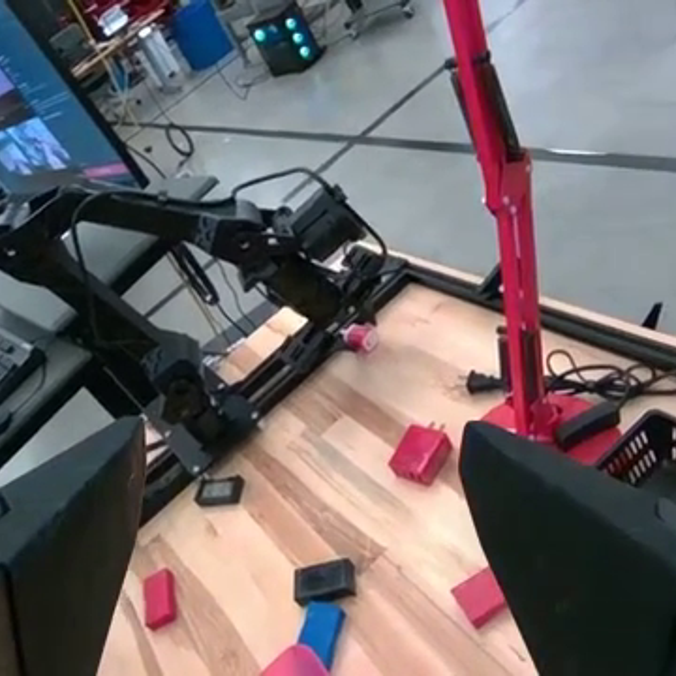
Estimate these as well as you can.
1. I'm curious how wide the red plug block at (425, 447) is.
Looks like 1.9 inches.
2. What's the range from the camera to the red plug block at (425, 447)?
About 25.8 inches.
3. If you stretched a string from the blue block at (325, 616) straight to the black slotted basket at (671, 459), how long would it be?
About 13.5 inches.
